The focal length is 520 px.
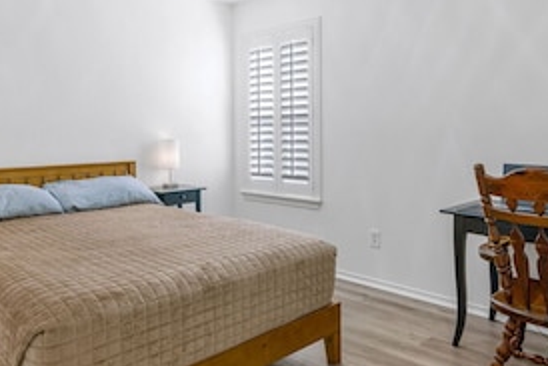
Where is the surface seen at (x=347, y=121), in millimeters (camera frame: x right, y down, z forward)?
(596, -547, 4400)

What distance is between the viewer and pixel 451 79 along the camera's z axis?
3.73 meters

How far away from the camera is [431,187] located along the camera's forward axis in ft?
13.0

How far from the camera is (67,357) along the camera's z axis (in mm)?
1814

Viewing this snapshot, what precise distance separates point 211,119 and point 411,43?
218 centimetres

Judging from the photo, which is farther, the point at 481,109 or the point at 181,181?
the point at 181,181

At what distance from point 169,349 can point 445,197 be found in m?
2.45

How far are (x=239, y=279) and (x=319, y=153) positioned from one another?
2.40m

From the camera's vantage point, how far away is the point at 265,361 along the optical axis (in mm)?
2616

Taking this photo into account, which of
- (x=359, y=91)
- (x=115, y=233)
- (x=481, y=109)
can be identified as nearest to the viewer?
(x=115, y=233)

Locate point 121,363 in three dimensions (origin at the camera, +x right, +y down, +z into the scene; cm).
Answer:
(-58, 65, 199)

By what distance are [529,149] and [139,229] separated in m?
2.50

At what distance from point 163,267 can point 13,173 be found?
7.21 feet

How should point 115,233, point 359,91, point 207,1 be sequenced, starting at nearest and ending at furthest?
1. point 115,233
2. point 359,91
3. point 207,1

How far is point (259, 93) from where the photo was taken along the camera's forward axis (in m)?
5.12

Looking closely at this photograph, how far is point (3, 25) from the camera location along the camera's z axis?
3.70 m

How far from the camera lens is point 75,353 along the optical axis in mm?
1836

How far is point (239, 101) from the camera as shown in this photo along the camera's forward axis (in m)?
5.34

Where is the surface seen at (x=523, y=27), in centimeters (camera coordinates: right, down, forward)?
(158, -102, 335)

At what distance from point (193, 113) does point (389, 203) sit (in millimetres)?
2083

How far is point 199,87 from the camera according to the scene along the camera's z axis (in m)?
5.09

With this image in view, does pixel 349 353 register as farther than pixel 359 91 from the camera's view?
No

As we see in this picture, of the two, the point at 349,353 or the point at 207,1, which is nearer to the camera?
the point at 349,353
